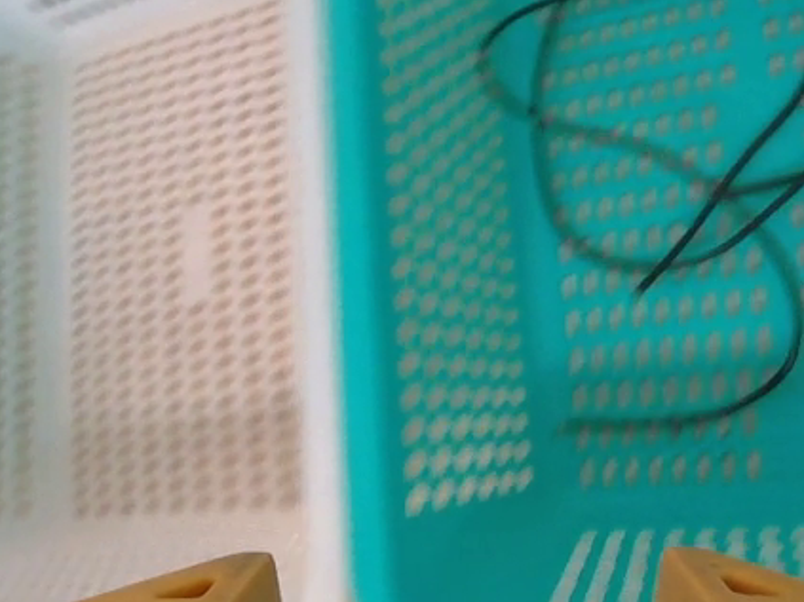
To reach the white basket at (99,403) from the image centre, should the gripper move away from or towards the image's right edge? away from
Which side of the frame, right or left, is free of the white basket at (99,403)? right
